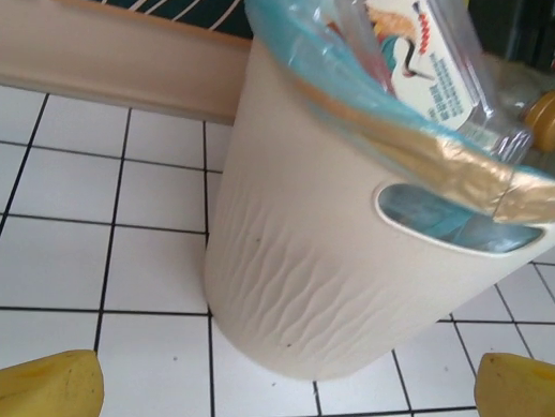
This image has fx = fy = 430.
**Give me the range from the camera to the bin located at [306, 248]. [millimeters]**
Roughly 262 millimeters

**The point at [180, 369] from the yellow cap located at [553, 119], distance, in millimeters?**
Roughly 348 millimeters

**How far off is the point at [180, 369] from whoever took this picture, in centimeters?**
Roughly 37.2 centimeters

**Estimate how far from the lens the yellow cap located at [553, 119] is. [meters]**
Roughly 0.273 meters

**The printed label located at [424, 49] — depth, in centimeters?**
Roughly 20.7 centimeters

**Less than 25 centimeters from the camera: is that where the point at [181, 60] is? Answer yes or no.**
No

